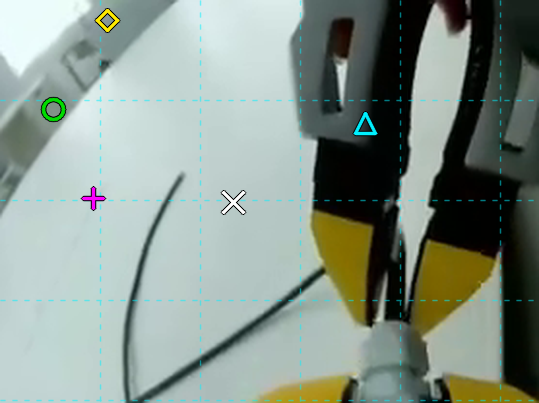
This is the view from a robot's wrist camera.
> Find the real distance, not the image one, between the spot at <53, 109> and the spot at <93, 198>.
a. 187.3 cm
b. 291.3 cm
b
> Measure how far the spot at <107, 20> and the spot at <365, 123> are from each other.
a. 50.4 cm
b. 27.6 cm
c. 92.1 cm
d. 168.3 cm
d
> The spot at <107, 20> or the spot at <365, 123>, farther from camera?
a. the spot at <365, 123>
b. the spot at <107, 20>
b
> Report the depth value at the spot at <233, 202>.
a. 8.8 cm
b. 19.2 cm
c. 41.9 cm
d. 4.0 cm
c
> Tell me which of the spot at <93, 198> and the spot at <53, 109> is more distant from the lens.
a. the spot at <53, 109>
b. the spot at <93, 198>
a
